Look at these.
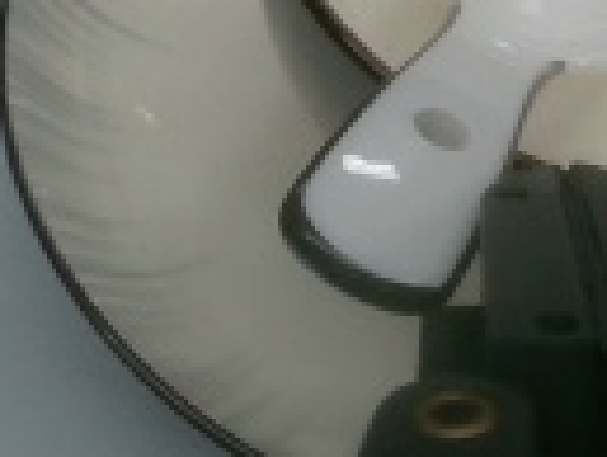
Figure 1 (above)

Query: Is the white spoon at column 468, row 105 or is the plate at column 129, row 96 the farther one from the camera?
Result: plate
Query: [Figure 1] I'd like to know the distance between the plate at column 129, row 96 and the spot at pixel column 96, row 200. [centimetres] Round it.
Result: 3
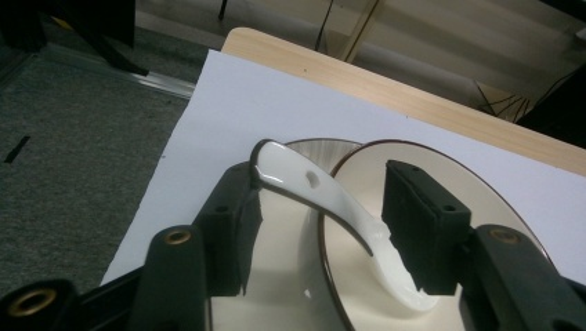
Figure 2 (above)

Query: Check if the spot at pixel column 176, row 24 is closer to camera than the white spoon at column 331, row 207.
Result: No
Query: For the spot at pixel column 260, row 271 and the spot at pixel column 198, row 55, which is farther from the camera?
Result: spot at pixel column 198, row 55
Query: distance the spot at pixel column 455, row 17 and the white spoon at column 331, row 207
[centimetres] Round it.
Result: 158
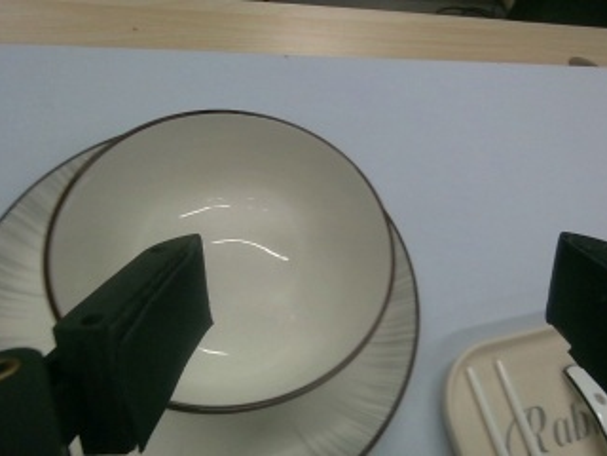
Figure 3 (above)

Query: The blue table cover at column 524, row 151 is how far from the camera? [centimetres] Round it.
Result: 31
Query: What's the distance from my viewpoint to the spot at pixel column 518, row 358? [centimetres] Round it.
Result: 22
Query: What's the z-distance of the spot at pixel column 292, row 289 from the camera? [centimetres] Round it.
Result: 22
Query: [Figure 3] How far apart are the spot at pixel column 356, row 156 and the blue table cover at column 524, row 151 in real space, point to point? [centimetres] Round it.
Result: 14
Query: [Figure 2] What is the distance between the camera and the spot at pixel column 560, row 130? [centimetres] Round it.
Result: 123
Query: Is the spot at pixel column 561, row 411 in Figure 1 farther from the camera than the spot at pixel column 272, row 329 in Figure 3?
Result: No
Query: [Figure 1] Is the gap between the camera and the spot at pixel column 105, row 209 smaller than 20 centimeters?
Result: Yes
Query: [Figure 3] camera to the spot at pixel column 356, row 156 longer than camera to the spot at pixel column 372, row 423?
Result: Yes
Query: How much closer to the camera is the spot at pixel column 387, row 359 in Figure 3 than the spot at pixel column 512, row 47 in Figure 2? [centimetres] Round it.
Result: 125
